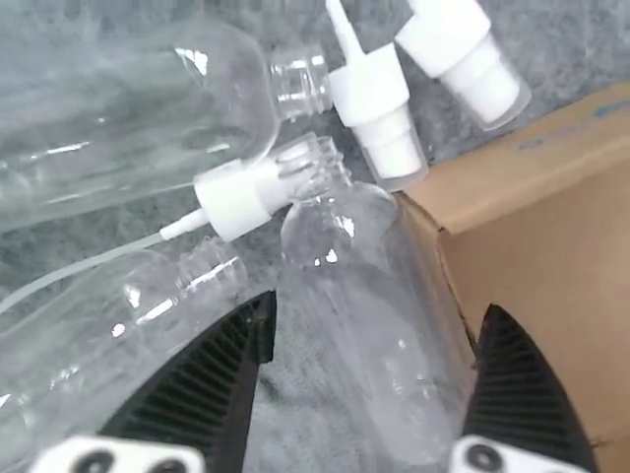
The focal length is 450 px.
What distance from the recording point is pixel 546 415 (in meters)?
0.102

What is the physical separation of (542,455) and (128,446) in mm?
80

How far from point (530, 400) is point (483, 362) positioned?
1.5 cm

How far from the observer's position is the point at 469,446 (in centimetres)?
8.7

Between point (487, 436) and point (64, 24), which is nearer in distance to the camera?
point (487, 436)

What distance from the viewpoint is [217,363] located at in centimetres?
10.2

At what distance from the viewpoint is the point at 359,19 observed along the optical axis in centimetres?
18.0

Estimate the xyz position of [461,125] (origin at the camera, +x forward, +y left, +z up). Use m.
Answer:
(0.206, -0.069, 0.049)

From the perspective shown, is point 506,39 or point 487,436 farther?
point 506,39

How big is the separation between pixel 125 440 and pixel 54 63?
151 millimetres

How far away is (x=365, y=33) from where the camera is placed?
18.3 cm

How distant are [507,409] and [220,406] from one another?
66mm

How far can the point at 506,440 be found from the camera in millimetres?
96

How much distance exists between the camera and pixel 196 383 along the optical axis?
0.095m

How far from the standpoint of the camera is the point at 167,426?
3.28 inches

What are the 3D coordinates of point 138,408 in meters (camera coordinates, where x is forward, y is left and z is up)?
(0.086, 0.033, -0.033)

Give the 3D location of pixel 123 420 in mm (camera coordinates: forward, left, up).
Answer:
(82, 34, -34)

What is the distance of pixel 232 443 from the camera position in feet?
0.300

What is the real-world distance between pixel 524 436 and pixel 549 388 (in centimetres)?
1.8

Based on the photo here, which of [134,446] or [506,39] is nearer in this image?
[134,446]
